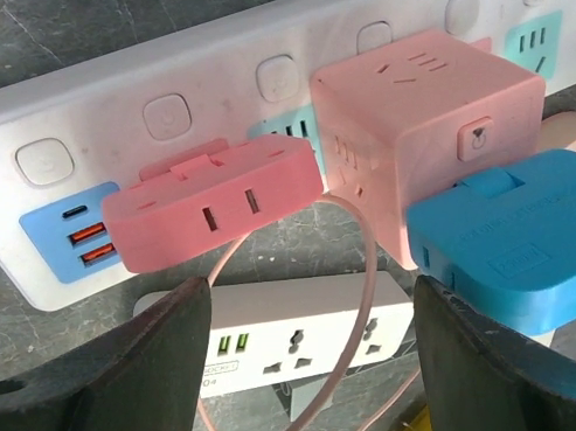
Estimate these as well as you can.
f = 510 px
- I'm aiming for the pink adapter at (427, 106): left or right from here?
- right
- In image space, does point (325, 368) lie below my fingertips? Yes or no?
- yes
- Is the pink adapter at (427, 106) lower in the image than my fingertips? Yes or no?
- no
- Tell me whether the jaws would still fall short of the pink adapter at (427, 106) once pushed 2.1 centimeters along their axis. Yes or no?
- yes
